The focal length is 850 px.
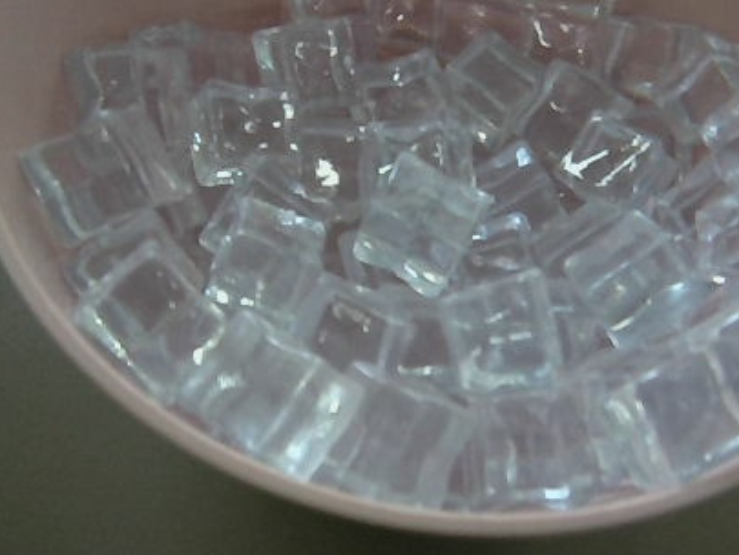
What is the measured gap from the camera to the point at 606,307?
194 mm

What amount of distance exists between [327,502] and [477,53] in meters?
0.140

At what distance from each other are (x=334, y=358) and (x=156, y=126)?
73mm

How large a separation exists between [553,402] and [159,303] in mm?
81

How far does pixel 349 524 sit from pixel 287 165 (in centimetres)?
9.5

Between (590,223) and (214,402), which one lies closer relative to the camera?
(214,402)

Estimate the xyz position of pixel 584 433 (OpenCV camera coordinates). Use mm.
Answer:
(42, 31, 164)

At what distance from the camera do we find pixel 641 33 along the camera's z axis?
0.228 m

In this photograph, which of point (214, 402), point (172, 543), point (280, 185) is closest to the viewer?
point (214, 402)

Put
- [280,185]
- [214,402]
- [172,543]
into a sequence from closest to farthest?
[214,402] → [280,185] → [172,543]

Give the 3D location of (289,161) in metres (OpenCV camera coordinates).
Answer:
(-0.019, -0.028, 0.204)

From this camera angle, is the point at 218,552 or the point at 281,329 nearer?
the point at 281,329

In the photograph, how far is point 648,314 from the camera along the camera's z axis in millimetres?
191

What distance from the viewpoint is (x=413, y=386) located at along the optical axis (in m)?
0.168

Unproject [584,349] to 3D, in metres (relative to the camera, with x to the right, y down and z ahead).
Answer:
(0.048, 0.016, 0.186)

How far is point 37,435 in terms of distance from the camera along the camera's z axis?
23.0cm

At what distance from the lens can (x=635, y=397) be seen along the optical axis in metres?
0.168

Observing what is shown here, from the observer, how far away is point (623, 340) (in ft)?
0.605

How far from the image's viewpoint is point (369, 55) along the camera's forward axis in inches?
8.86

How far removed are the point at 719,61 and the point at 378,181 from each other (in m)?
0.094

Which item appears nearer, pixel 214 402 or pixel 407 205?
pixel 214 402

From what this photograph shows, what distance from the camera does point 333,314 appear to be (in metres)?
0.174

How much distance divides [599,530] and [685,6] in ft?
0.463
